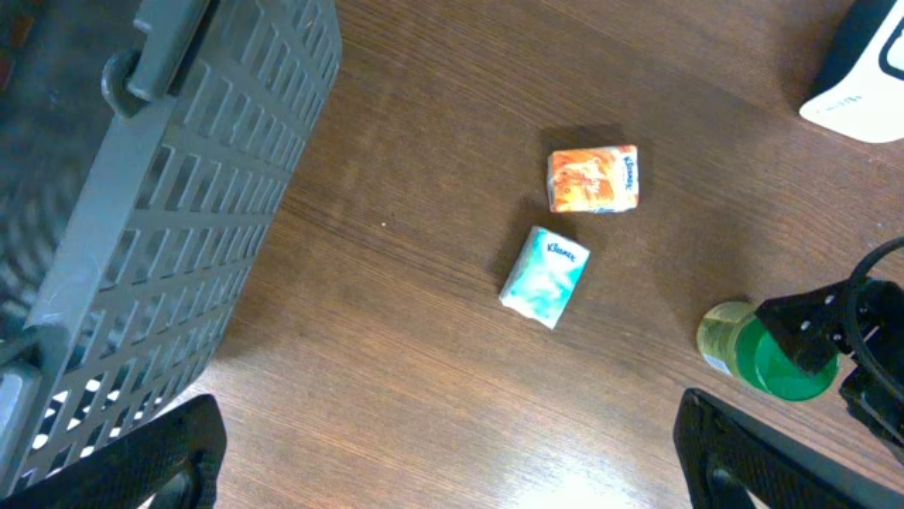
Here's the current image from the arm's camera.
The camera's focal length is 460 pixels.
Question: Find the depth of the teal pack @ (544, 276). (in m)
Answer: About 0.393 m from the camera.

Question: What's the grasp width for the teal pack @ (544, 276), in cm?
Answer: Probably around 5.3 cm.

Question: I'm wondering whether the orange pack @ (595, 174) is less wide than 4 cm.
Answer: no

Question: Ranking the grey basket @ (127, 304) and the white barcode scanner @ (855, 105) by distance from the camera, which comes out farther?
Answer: That would be the white barcode scanner.

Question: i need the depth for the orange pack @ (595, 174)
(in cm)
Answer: It's 39.5 cm away.

